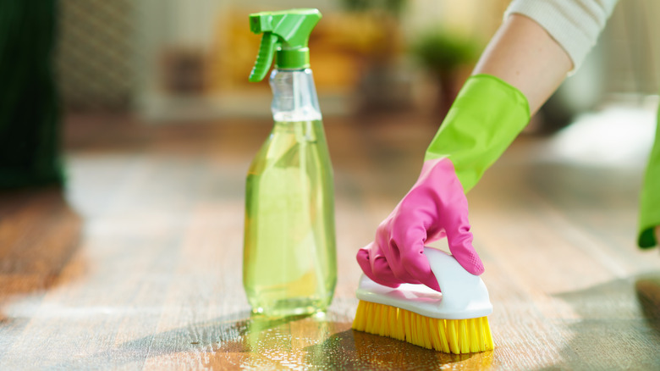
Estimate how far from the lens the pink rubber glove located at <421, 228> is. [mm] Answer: Approx. 1016 mm.
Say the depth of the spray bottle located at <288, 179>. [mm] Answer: Approx. 1089 mm.
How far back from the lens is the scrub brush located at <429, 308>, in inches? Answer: Approx. 39.6 in.
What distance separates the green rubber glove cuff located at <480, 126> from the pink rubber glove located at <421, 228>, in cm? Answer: Approx. 12.1 cm.
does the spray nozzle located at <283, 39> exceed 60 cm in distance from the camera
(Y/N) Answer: Y.
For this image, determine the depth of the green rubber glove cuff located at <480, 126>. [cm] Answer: Approx. 107.0 cm.
